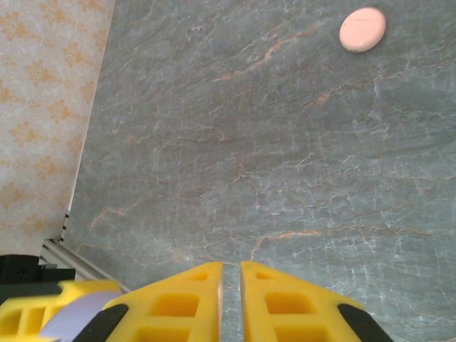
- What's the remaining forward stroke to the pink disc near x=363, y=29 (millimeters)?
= 287
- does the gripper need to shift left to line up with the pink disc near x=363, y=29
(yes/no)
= No.
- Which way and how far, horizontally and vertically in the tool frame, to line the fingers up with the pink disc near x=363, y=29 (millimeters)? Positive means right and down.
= (152, -78)
